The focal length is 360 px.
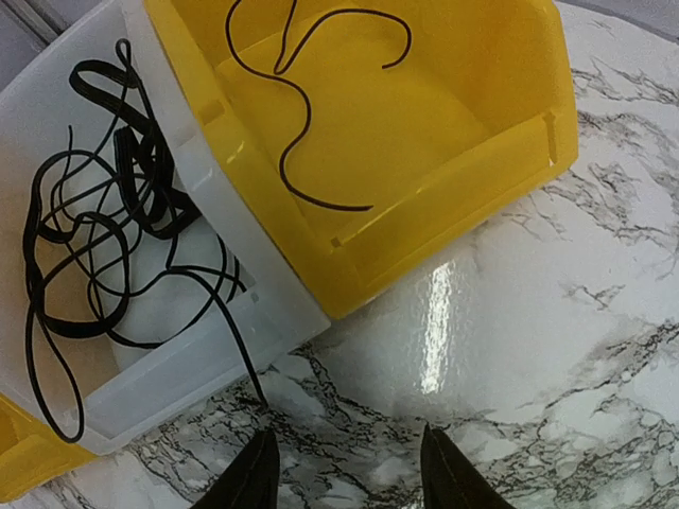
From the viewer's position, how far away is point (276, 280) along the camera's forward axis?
0.10m

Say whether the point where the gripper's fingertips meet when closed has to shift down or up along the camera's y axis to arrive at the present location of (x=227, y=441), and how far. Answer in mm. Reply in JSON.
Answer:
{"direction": "down", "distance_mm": 28}

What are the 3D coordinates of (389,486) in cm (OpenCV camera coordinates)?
(1.9, 9.5, 13.1)

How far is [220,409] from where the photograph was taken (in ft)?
0.48

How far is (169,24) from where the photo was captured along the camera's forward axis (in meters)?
0.10

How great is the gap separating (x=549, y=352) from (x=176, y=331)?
0.17 metres

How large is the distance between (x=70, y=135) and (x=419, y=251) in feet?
0.66

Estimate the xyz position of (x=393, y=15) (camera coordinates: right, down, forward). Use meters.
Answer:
(0.024, -0.126, 0.152)

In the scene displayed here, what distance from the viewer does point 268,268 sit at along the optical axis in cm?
10.0

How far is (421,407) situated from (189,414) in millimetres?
106

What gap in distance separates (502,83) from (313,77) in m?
0.10

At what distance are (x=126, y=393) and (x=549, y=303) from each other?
0.577 feet

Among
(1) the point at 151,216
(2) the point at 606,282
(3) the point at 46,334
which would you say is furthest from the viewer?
(1) the point at 151,216

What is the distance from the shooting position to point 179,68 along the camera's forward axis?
0.09 m

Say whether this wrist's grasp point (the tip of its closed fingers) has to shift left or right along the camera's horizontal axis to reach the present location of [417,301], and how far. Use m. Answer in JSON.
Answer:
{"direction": "right", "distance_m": 0.029}

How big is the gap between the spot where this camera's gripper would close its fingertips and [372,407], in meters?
0.05

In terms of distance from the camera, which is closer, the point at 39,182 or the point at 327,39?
the point at 39,182

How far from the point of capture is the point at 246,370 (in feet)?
0.39

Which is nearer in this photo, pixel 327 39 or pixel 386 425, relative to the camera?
pixel 386 425

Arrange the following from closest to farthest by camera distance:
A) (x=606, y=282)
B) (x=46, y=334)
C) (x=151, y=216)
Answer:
(x=46, y=334) < (x=606, y=282) < (x=151, y=216)

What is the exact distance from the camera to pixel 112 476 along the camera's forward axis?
0.467 ft

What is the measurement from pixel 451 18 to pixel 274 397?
17.7cm

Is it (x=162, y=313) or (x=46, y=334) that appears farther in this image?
(x=162, y=313)

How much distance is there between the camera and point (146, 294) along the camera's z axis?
159mm

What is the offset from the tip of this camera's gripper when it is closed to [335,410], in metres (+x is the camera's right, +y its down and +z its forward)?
(-0.005, 0.009, 0.048)

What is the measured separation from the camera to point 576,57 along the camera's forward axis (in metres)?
0.17

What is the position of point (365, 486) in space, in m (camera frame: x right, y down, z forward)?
(0.008, 0.096, 0.132)
